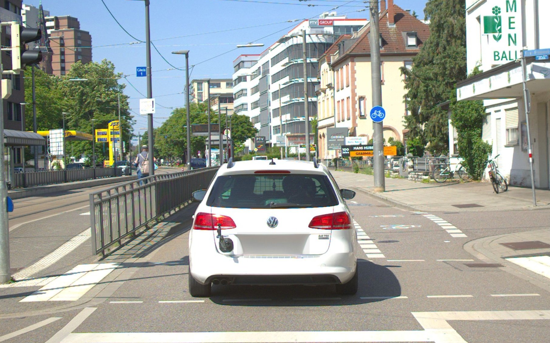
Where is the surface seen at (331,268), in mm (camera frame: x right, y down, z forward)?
(524, 893, 9679)

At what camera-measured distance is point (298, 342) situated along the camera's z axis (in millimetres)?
8394

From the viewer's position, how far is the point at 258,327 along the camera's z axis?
9.12m

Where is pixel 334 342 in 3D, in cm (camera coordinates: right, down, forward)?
(49, 139, 849)

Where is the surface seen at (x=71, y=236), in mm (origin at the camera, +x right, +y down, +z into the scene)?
(-3558, 1133, 18260)

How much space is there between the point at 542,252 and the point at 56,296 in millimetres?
7090

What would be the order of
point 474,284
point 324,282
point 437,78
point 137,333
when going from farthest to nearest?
1. point 437,78
2. point 474,284
3. point 324,282
4. point 137,333

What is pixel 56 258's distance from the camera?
51.0 ft

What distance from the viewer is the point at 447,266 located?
1401cm

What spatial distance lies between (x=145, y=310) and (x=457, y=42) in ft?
185

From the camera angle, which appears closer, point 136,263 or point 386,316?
point 386,316

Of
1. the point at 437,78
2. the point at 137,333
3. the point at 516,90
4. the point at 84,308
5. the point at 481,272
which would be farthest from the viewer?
the point at 437,78

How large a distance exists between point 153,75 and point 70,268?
333 inches

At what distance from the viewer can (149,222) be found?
18858 millimetres

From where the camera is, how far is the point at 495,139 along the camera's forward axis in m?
41.4

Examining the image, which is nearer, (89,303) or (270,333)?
(270,333)

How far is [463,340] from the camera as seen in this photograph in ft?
27.7

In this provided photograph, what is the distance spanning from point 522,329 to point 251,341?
7.71 feet

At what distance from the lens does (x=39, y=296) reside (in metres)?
11.2

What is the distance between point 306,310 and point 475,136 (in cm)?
3385

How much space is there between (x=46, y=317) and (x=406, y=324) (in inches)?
132

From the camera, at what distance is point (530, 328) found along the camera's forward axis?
9.12 m

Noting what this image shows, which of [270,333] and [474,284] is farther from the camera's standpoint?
[474,284]
